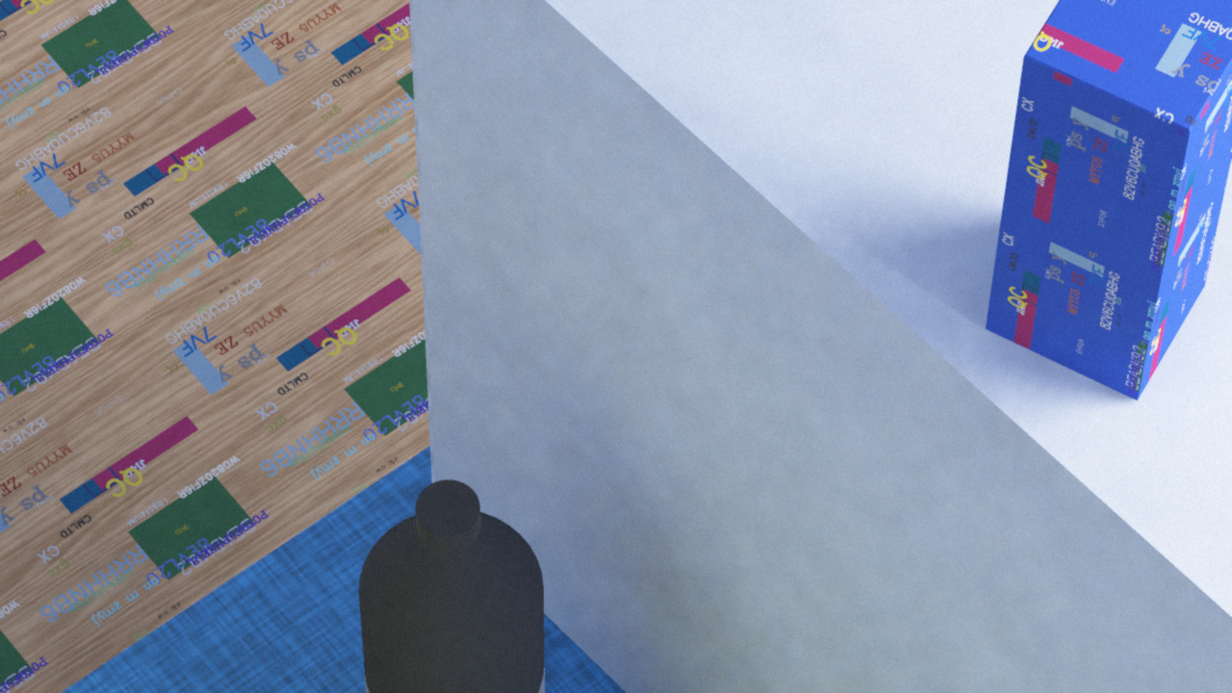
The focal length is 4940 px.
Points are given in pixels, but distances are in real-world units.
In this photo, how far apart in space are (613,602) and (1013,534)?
465mm

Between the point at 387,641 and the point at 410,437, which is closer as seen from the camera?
the point at 387,641

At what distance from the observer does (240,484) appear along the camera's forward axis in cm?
349.4

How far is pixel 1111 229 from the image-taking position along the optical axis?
75.89 inches

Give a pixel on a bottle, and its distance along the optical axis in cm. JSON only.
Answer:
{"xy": [451, 602], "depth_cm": 230.4}

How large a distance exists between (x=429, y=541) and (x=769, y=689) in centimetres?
22.3

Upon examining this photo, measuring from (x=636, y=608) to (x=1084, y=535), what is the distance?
0.500 m

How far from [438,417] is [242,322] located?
1.035 m

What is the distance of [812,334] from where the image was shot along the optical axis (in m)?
2.116

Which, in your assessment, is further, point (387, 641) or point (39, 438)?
point (39, 438)

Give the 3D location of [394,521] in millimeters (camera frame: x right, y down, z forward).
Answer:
(-118, 93, 2631)

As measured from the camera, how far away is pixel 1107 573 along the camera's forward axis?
2033 millimetres

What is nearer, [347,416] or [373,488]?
[373,488]

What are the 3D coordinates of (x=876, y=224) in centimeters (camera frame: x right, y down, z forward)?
(10.9, -5.1, 206.2)

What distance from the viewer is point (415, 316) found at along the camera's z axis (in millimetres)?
3567

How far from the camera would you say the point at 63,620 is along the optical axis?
3437mm

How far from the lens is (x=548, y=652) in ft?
8.502

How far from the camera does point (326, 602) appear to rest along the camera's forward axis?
260.6cm
